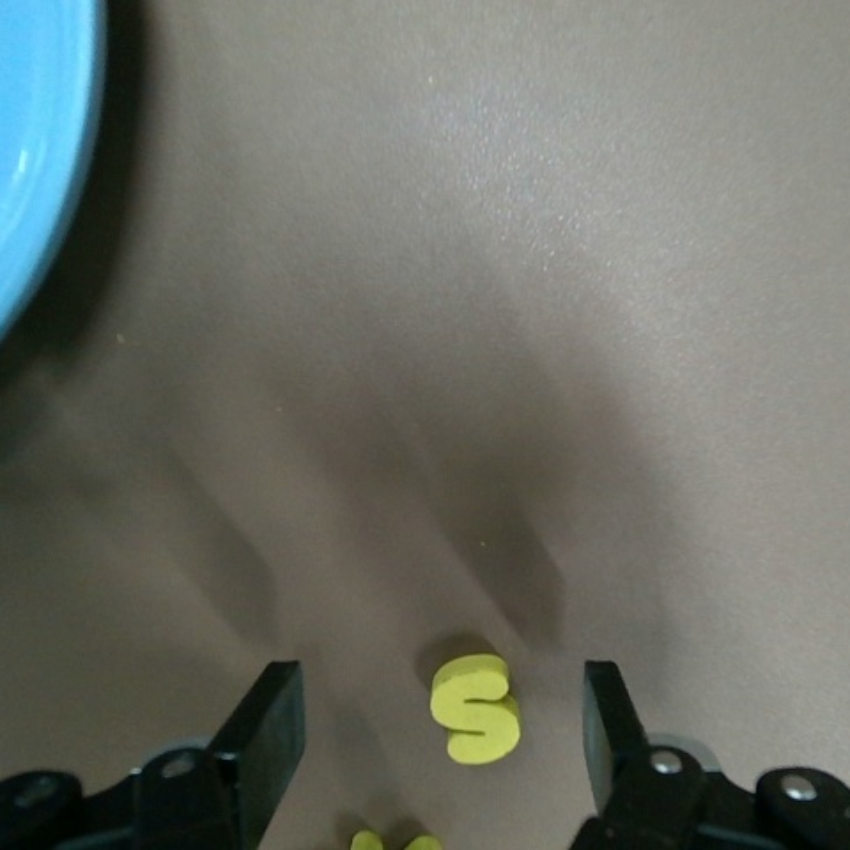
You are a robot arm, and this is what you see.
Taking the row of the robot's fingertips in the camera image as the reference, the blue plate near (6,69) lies above it.
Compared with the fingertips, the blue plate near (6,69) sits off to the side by 3.3 inches to the left.
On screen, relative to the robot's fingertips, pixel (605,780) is lower.
